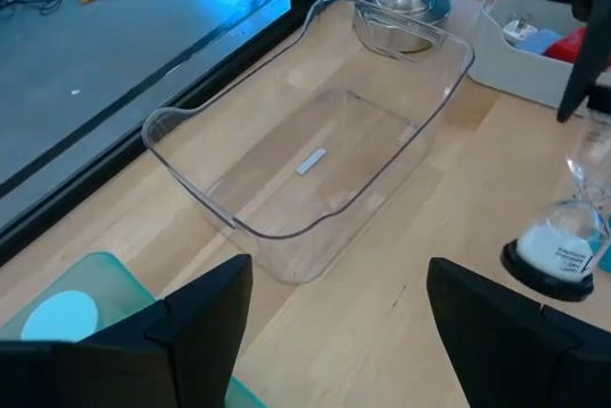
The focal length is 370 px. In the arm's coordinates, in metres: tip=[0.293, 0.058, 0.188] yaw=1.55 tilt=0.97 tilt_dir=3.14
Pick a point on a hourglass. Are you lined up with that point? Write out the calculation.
Hourglass: pixel (551, 258)
Where the gripper would land, going straight down: (325, 388)
Gap right in the picture: about 0.119 m
Gap up in the picture: about 0.041 m
Picture right, in the arm's axes = (cos(yaw), sin(yaw)) = (cos(1.55), sin(1.55)) = (0.021, 1.000)
Picture up, in the arm's axes = (-sin(yaw), cos(yaw)) = (-1.000, 0.021)
Move = gap right * picture right + gap up * picture up = 0.119 * (0.021, 1.000) + 0.041 * (-1.000, 0.021) = (-0.039, 0.120) m
New position = tip + move = (0.293, 0.058) + (-0.039, 0.120) = (0.254, 0.178) m
Distance to move = sqrt((-0.039)^2 + 0.120^2) = 0.126 m
Lined up (within 0.02 m)? 0.126 >= 0.02, so no
